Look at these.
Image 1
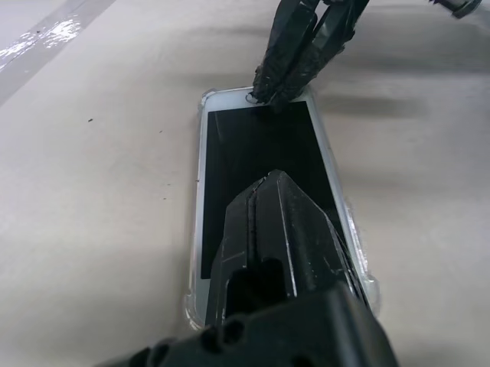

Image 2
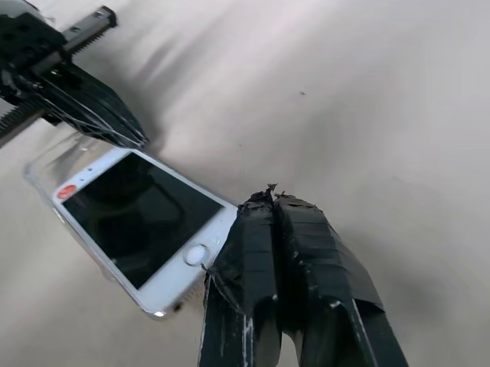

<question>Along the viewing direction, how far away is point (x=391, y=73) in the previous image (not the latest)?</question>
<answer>17.0 cm.</answer>
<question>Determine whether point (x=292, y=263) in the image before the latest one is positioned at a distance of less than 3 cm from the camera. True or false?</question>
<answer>False.</answer>
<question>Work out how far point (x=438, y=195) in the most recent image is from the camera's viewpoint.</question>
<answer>11.8 cm.</answer>
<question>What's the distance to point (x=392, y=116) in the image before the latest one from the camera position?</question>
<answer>15.2 cm.</answer>
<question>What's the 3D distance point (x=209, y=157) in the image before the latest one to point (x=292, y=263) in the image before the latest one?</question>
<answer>8.1 cm.</answer>
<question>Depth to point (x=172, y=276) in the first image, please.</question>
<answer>11.1 cm.</answer>
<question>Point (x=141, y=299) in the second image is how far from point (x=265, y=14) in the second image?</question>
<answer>19.0 cm.</answer>
